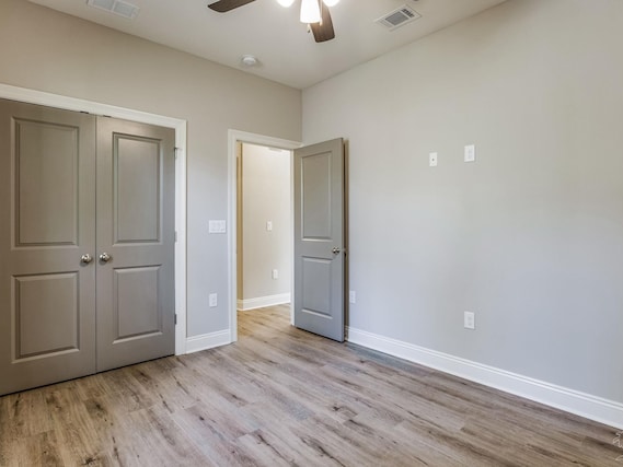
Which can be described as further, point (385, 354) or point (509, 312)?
point (385, 354)

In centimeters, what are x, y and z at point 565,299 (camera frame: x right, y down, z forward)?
(167, 43, 220)

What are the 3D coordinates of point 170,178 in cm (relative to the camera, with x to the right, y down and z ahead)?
(-129, -50, 321)

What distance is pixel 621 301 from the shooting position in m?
1.99

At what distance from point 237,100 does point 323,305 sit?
237cm

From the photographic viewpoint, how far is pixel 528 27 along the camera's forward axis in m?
2.33

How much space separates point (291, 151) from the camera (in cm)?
414

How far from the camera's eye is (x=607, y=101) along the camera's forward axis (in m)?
2.03

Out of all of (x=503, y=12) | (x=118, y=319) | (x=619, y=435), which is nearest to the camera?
(x=619, y=435)

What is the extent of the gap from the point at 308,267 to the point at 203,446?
2229 mm

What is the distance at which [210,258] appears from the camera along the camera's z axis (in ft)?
11.4

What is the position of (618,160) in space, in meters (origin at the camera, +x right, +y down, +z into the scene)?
(1.83, -0.44, 1.99)

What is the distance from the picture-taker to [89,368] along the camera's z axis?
282 cm

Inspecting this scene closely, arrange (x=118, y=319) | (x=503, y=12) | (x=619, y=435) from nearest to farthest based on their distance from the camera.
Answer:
(x=619, y=435) → (x=503, y=12) → (x=118, y=319)

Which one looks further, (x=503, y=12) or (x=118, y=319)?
(x=118, y=319)

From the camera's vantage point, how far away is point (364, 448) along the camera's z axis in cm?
186

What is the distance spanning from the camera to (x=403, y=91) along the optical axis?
312 cm

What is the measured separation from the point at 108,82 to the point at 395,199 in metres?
2.63

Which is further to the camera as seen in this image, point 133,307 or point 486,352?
point 133,307

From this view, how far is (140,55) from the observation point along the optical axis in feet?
10.0

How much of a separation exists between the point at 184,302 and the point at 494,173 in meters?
2.89

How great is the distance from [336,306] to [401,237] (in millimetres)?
1028

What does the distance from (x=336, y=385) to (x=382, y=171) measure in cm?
195
